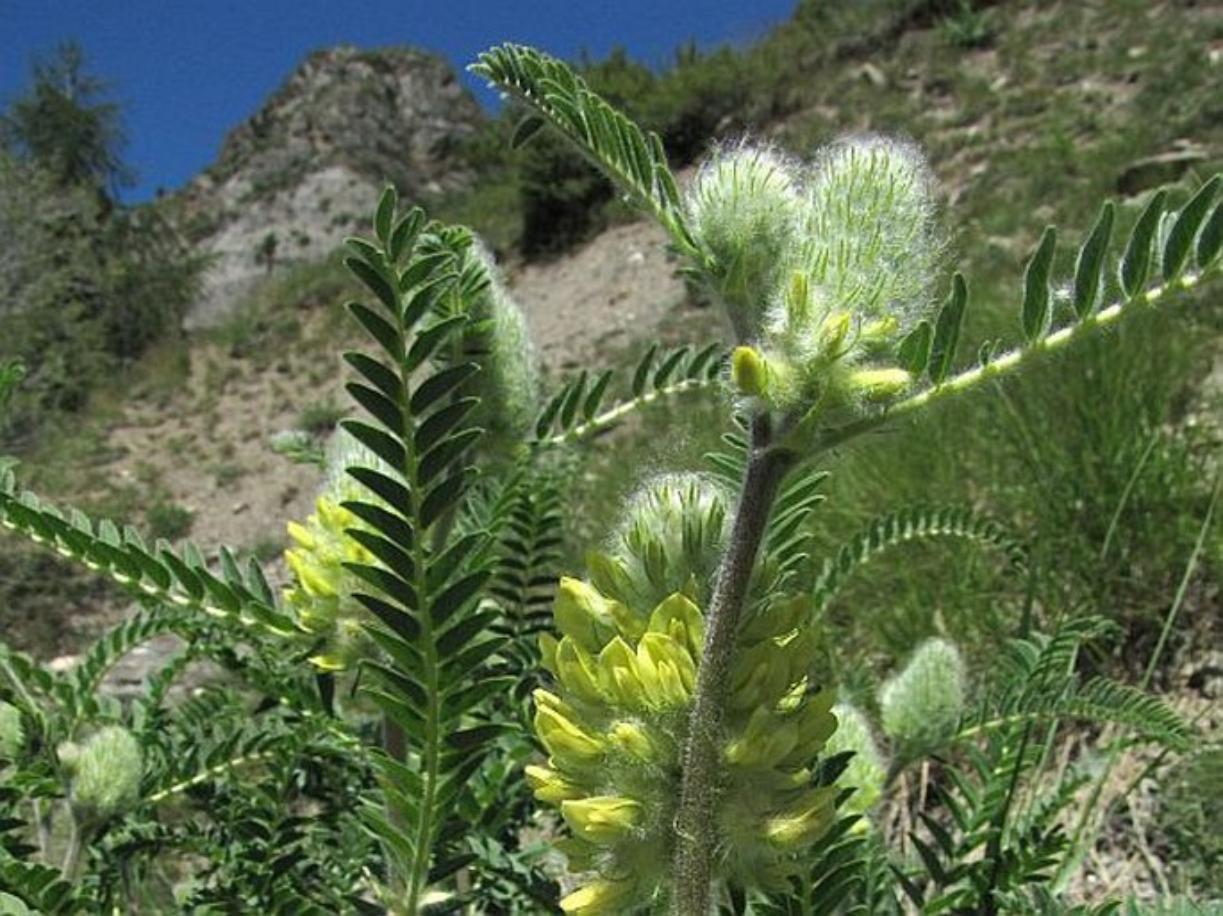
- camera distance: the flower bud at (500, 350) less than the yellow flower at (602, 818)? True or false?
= false
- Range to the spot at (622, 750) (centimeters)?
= 52.0
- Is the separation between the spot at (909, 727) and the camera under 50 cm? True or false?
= false
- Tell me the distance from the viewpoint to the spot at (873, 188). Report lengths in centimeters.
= 53.5
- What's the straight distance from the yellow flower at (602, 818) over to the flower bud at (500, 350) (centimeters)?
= 24.7
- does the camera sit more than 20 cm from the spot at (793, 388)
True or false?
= true
